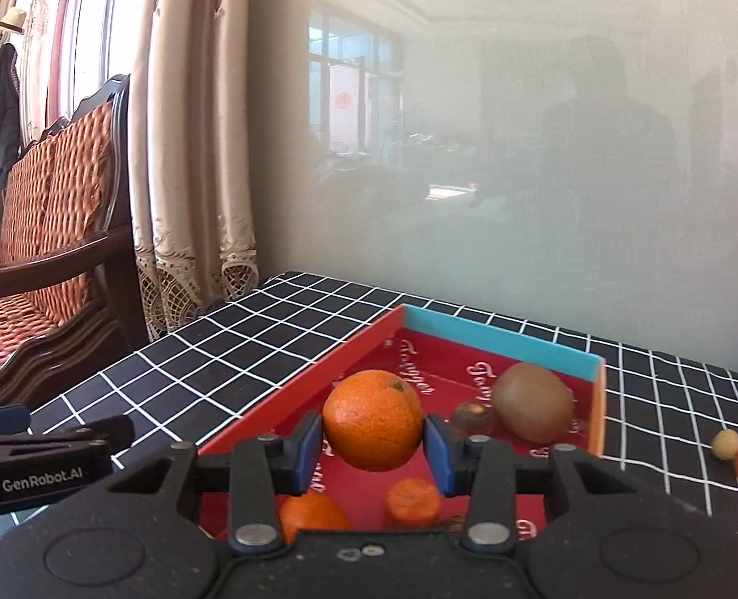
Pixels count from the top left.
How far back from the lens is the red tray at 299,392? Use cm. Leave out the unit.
22.6
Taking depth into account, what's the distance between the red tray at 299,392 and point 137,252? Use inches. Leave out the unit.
20.0
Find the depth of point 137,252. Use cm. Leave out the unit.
57.5
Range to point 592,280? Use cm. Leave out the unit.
42.8
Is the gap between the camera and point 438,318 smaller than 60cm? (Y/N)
Y
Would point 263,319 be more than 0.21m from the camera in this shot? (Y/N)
Y
